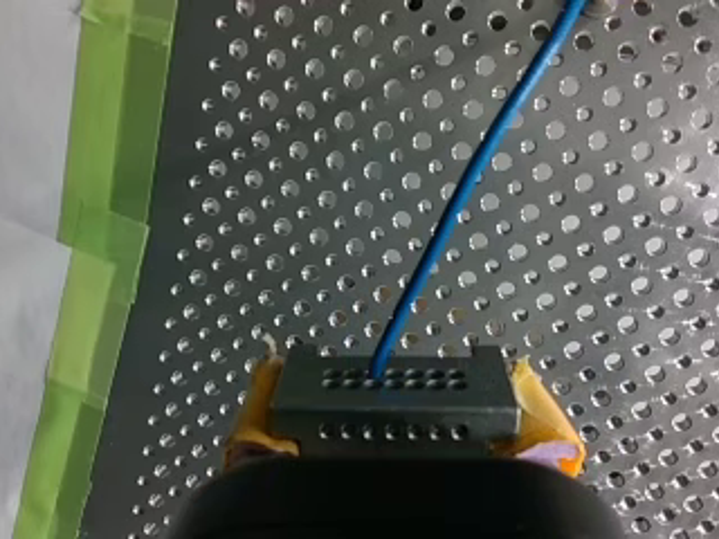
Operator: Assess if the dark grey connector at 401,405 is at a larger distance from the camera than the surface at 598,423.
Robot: no
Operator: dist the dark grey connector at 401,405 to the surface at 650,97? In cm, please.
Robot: 24.9 cm
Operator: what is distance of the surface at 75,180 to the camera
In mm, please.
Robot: 373 mm
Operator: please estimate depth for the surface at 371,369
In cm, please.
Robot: 12.4 cm
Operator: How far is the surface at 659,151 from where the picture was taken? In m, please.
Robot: 0.308 m
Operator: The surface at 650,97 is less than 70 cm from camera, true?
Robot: yes
